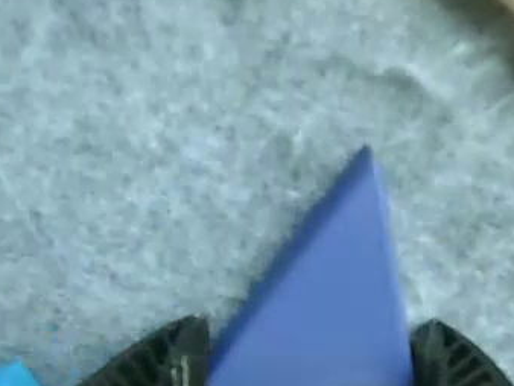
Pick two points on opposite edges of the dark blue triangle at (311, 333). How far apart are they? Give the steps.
Physical size ≈ 3.0 cm
Endpoints: (218, 344), (405, 324)
Apparent size = √((405 - 218)² + (344 - 324)²) = 188 px
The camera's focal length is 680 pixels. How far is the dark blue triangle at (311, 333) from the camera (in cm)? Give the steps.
Depth = focal length · physical size / apparent size = 680 · 3.0 / 188 = 10.9 cm
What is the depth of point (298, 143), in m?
0.10
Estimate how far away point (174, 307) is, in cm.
11.2
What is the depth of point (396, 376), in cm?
10.8
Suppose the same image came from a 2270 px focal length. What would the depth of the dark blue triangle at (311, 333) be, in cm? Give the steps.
Depth = focal length · physical size / apparent size = 2270 · 3.0 / 188 = 36.2 cm
